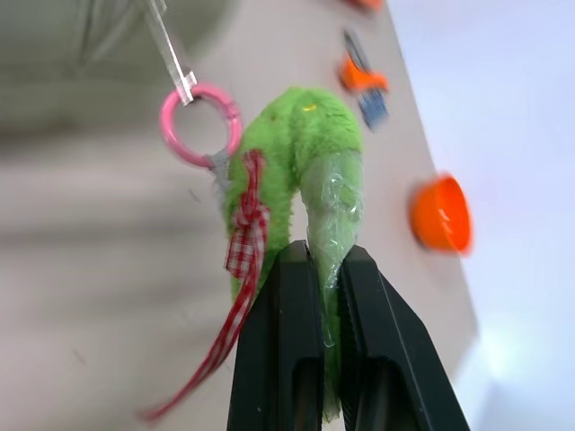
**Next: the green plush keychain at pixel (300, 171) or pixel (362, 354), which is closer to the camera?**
pixel (362, 354)

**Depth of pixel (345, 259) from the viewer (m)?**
0.079

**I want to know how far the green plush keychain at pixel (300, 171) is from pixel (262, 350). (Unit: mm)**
49

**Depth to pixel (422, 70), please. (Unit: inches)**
22.4

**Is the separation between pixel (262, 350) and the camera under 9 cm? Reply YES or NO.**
YES

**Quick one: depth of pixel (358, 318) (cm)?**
6.5

